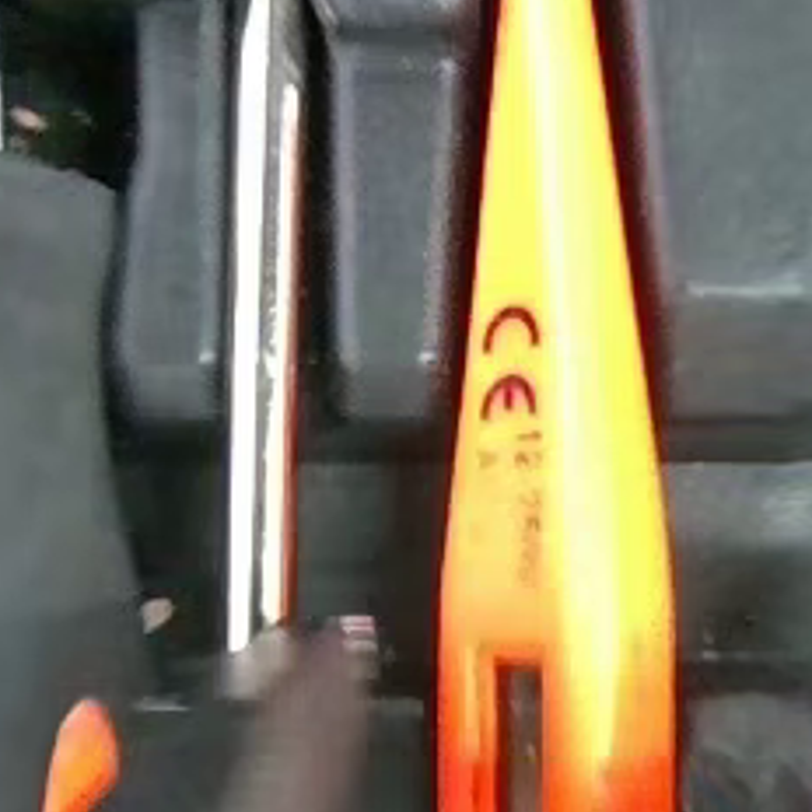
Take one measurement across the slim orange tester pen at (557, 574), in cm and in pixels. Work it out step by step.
Actual span ≈ 1.7 cm
Endpoints: (442, 574), (673, 574)
Span in pixels = 673 - 442 = 231 px
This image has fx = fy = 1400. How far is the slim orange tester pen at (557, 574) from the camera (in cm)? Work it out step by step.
Depth = focal length × actual span / span in pixels = 1400 × 1.7 / 231 = 10.3 cm
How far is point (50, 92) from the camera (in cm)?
10.2
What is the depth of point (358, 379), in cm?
10.3
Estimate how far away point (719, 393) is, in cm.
10.5
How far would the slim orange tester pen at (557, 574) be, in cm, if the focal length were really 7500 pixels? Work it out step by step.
Depth = focal length × actual span / span in pixels = 7500 × 1.7 / 231 = 55.2 cm
